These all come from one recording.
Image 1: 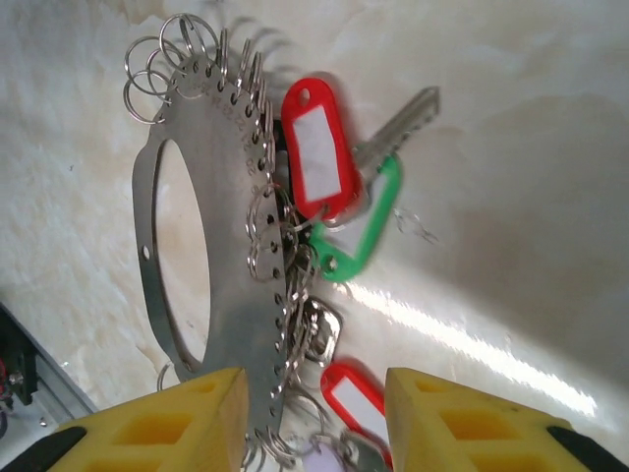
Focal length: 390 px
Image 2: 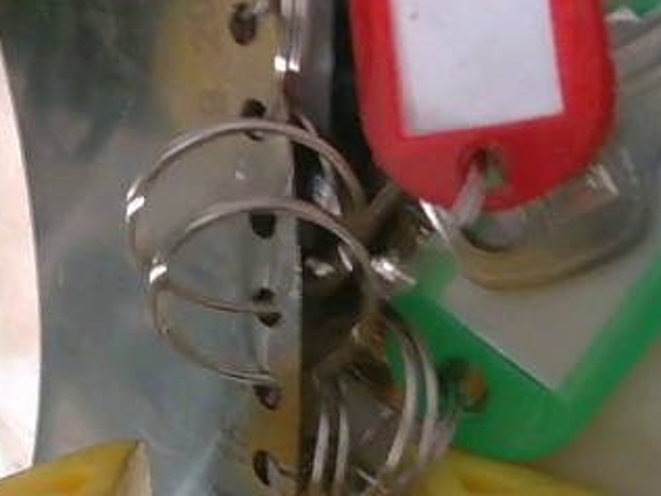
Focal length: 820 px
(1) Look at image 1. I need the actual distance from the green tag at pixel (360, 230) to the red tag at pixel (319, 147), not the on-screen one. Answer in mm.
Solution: 31 mm.
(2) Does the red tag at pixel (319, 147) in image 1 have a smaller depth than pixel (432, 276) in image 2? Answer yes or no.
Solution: No.
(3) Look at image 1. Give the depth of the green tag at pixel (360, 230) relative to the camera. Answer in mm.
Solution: 130 mm.
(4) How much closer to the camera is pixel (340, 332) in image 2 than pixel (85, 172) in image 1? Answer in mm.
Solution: 150 mm.
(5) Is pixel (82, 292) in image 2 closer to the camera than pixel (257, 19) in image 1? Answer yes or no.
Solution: Yes.
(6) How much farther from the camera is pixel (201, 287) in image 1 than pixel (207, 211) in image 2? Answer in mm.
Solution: 101 mm.
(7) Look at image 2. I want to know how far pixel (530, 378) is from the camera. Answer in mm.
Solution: 82 mm.
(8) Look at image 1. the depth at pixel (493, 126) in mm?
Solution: 103 mm.
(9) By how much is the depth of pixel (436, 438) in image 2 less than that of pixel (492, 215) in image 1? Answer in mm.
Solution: 22 mm.
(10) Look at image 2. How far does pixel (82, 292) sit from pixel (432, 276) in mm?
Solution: 53 mm.
